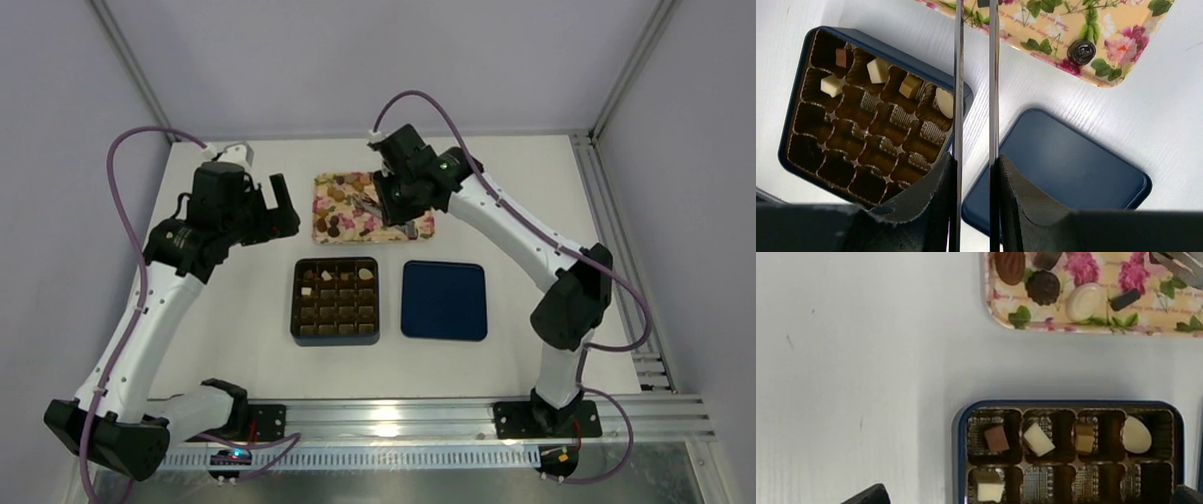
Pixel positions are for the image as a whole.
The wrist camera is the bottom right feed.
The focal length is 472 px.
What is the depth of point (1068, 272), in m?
0.407
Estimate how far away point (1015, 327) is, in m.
0.383
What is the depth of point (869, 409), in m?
0.370
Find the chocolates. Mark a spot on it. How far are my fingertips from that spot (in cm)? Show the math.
Where the fingertips would meet: pixel (1029, 501), depth ~ 14.9 cm
Chocolates: pixel (1044, 286), depth ~ 39.6 cm
Ahead = object depth - fingertip depth = 39.6 - 14.9 = 24.7 cm
Right of the fingertips ~ 0.7 cm
Down from the fingertips ~ -15.0 cm
Total distance = sqrt(ahead**2 + right**2 + down**2) = sqrt(24.7**2 + 0.7**2 + (-15.0)**2) = 28.9 cm
